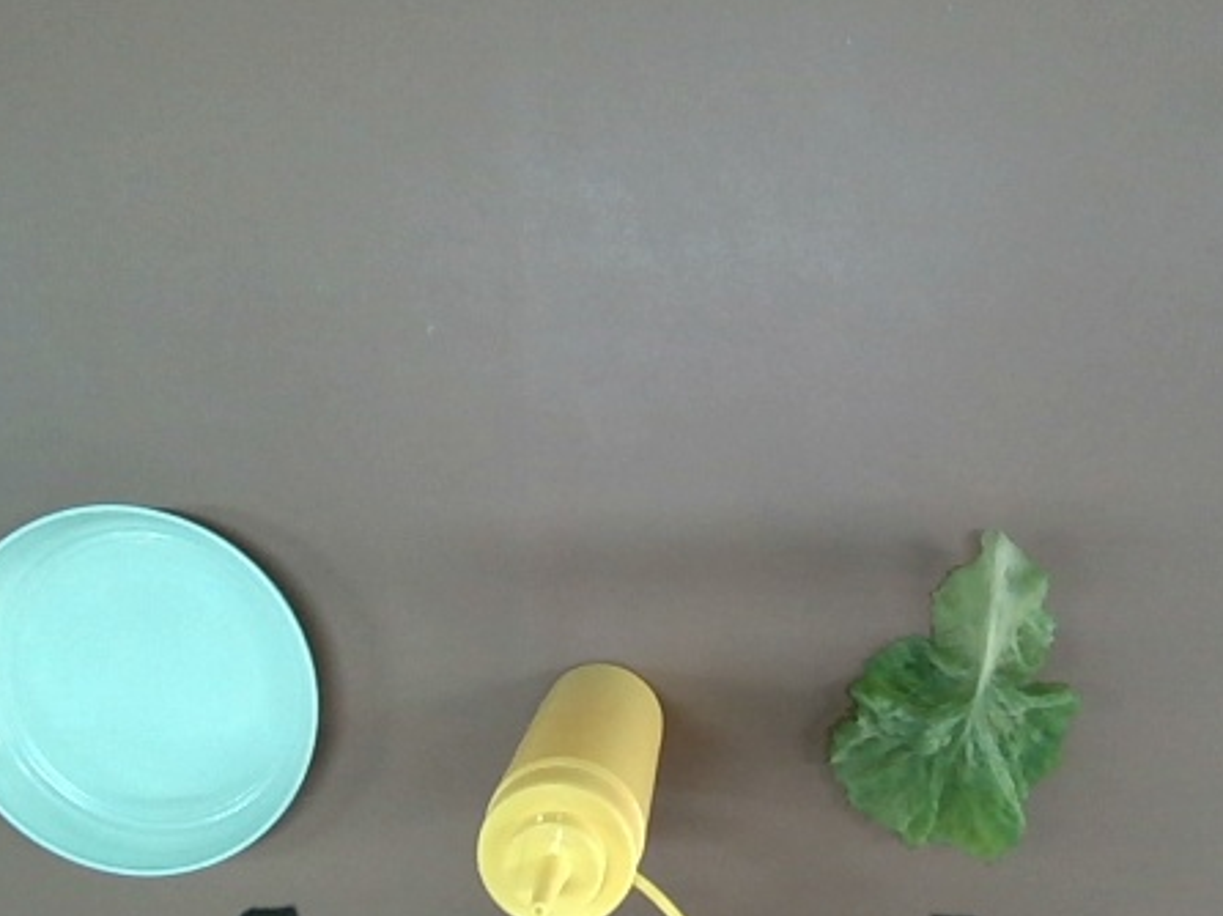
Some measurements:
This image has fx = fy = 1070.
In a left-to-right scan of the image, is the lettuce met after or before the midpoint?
after
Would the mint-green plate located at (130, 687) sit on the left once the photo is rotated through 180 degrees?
no
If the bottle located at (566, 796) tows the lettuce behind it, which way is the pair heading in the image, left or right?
left
